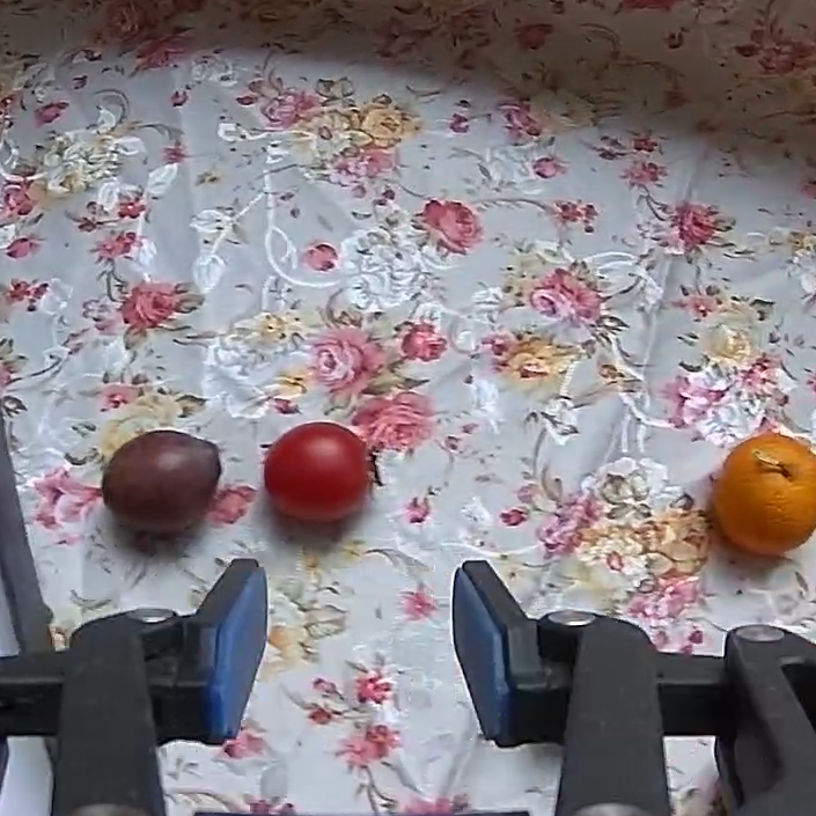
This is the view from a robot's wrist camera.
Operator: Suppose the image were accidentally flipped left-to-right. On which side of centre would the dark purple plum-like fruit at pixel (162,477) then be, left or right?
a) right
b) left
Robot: a)
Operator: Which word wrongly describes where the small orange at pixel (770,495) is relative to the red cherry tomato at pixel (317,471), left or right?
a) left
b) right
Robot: a)
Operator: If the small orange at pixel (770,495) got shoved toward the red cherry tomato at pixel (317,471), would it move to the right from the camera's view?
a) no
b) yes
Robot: a)
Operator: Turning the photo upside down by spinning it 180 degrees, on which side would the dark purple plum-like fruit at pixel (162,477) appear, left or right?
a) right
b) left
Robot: a)
